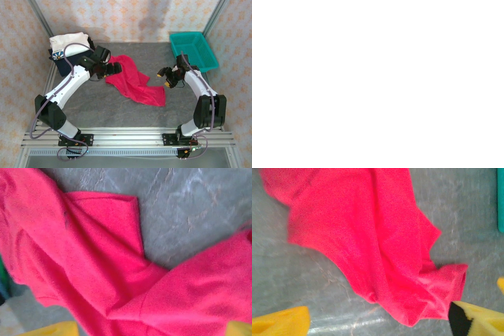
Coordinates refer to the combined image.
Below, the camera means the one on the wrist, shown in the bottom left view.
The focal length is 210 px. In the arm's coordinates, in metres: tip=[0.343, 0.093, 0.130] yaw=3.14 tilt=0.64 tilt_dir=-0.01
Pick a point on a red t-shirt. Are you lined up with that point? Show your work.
Red t-shirt: pixel (138, 286)
Where the gripper would land if lowered vertically: (221, 257)
Offset right in the picture ≈ -0.086 m
Offset up in the picture ≈ -0.062 m
Picture right, in the arm's axes = (cos(yaw), sin(yaw)) = (cos(3.14), sin(3.14)) = (-1.000, 0.002)
Picture up, in the arm's axes = (-sin(yaw), cos(yaw)) = (-0.002, -1.000)
Move = offset right × picture right + offset up × picture up = -0.086 × (-1.000, 0.002) + (-0.062) × (-0.002, -1.000) = (0.086, 0.062) m
Target = tip + move = (0.343, 0.093) + (0.086, 0.062) = (0.429, 0.155) m
Distance to move = √(0.086² + 0.062²) = 0.106 m
Lined up (within 0.02 m)? 0.106 ≥ 0.02, so no
